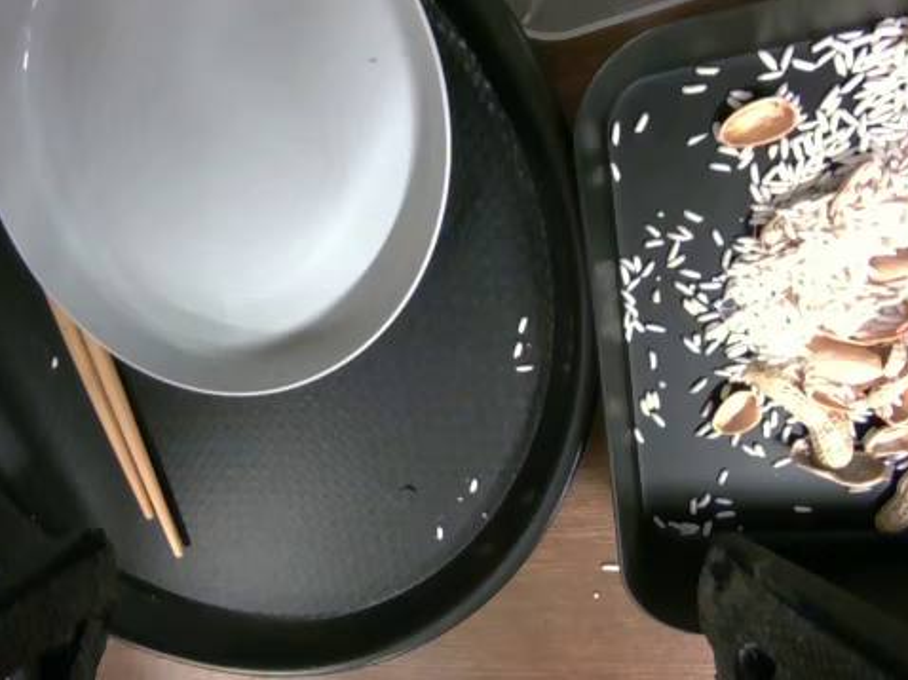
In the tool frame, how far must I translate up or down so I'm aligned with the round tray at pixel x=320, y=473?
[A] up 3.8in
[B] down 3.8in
[B]

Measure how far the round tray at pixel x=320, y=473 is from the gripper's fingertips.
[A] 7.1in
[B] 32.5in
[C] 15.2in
[A]

